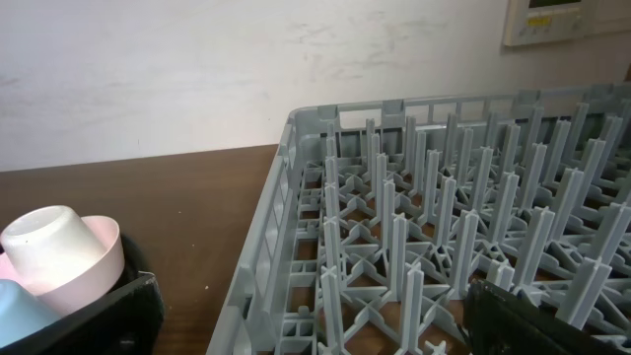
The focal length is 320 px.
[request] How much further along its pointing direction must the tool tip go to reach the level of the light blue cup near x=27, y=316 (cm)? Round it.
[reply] 10 cm
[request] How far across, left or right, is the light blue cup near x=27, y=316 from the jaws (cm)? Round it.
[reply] left by 21 cm
